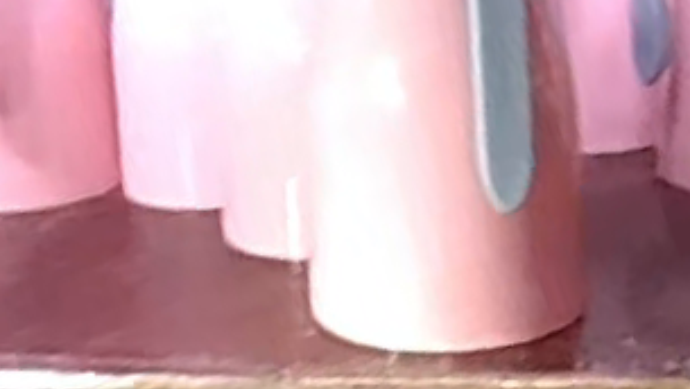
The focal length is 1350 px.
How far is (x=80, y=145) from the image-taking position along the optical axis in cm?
94.1

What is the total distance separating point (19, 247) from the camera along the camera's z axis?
35.20 inches

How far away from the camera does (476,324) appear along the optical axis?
2.111 ft

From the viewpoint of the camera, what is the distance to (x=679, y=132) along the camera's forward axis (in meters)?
0.857

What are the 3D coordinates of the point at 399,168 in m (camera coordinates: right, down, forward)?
(0.026, -0.013, 0.654)

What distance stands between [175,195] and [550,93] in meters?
0.345

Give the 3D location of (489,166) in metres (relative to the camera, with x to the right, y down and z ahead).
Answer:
(0.061, -0.012, 0.570)

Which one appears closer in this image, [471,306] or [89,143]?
[471,306]

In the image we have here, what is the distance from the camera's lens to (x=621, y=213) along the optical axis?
2.627 feet

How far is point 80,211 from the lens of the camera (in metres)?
0.930

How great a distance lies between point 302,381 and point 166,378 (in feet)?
0.214

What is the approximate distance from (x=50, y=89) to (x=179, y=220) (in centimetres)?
12.8

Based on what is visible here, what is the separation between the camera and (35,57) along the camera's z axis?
91.3 centimetres

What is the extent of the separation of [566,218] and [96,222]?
37.6 centimetres

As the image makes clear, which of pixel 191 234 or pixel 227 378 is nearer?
pixel 227 378

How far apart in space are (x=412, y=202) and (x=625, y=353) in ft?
0.402

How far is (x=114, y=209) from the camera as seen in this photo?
0.928m

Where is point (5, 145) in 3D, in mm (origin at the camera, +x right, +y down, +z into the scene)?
(-224, -32, 895)

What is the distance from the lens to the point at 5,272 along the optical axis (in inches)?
34.12

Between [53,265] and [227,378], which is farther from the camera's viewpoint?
[53,265]

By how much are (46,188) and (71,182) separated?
0.020m
